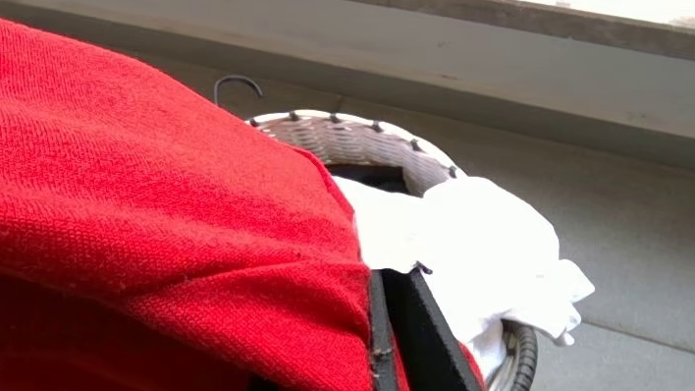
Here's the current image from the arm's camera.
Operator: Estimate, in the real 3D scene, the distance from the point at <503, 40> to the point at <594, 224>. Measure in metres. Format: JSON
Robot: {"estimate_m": 0.288}
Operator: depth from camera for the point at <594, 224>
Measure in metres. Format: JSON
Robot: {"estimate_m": 0.892}
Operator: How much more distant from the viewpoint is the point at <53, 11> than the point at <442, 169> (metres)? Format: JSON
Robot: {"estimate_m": 0.499}
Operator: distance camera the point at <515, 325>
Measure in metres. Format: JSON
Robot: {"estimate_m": 0.468}
